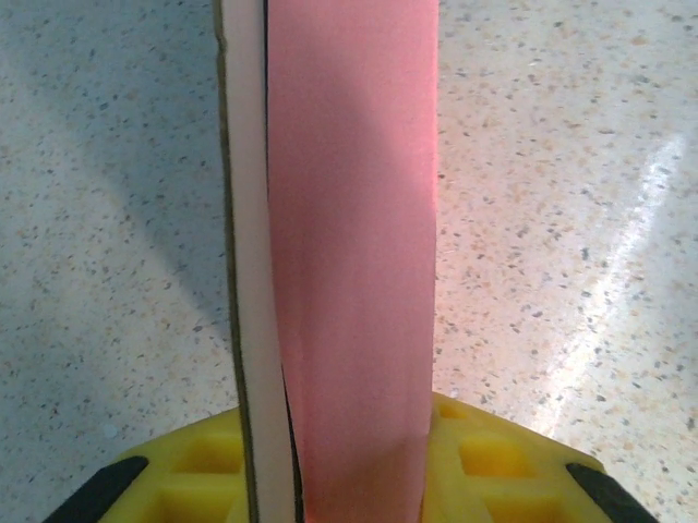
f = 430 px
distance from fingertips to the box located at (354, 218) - 2in.
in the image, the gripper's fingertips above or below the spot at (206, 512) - Above.
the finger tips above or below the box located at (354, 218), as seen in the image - Below.
